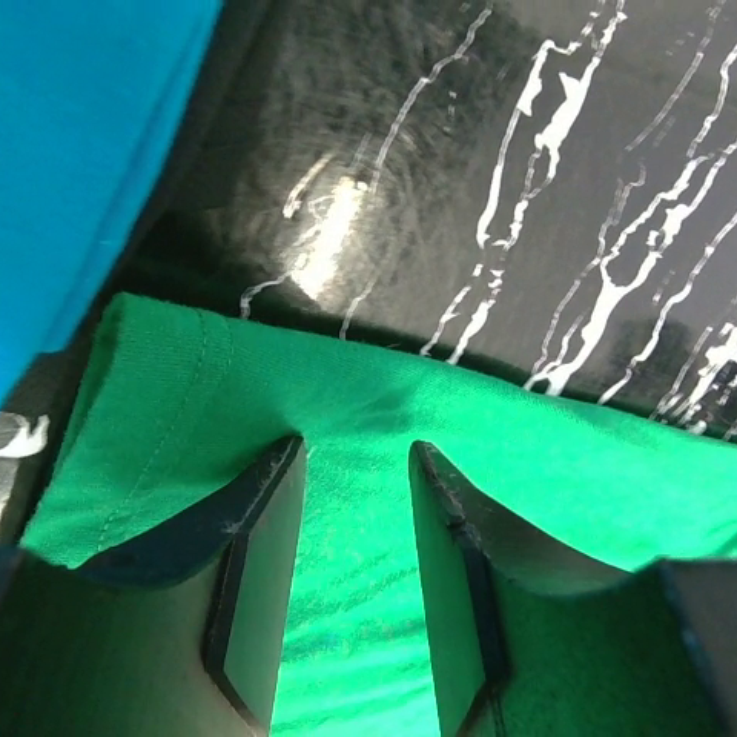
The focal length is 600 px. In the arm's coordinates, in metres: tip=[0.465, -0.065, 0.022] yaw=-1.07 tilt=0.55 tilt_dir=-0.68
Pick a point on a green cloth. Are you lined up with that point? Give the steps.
Green cloth: pixel (189, 390)
Going straight down, the gripper lands at: (341, 436)
Offset right in the picture ~ -0.035 m
Offset up in the picture ~ 0.030 m
Picture right, in the arm's axes = (cos(yaw), sin(yaw)) = (cos(-1.07), sin(-1.07)) = (0.480, -0.877)
Picture up, in the arm's axes = (-sin(yaw), cos(yaw)) = (0.877, 0.480)
Move = offset right * picture right + offset up * picture up = -0.035 * (0.480, -0.877) + 0.030 * (0.877, 0.480) = (0.010, 0.045) m
Goal = tip + move = (0.465, -0.065) + (0.010, 0.045) = (0.475, -0.020) m
Distance to move = sqrt(0.010**2 + 0.045**2) = 0.046 m
Lined up (within 0.02 m)? 0.046 >= 0.02, so no
